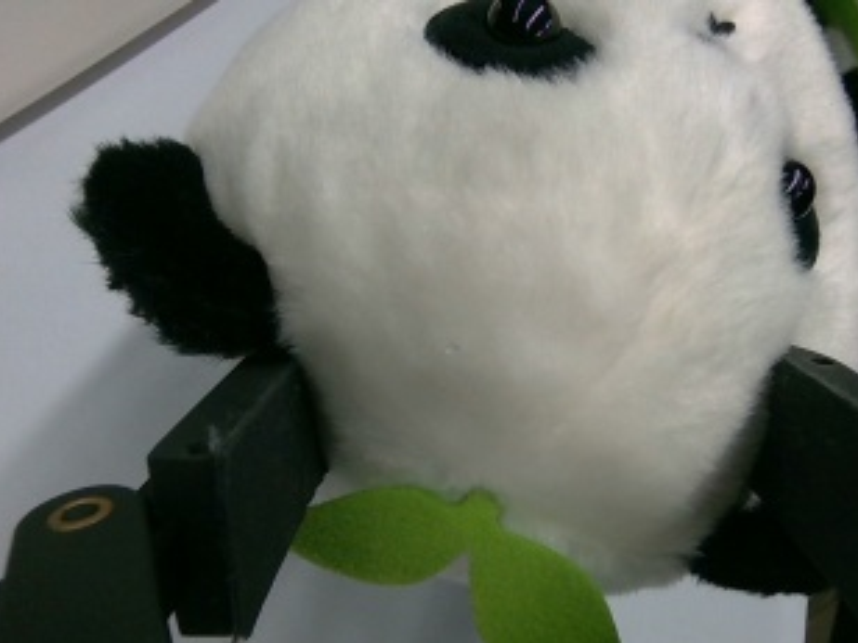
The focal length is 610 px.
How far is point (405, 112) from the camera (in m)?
0.07
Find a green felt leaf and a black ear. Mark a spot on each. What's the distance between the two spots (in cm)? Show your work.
Green felt leaf: pixel (383, 535), depth ≈ 8.4 cm
Black ear: pixel (190, 274), depth ≈ 7.6 cm
Difference in the image plane ≈ 4.2 cm
Depth difference = 8.4 − 7.6 = 0.8 cm
Distance = √(difference in the image plane² + depth difference²) = √(4.2² + 0.8²) = 4.3 cm
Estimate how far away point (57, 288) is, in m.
0.18
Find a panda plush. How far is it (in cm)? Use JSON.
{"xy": [505, 201], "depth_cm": 7.1}
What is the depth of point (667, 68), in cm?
7.5
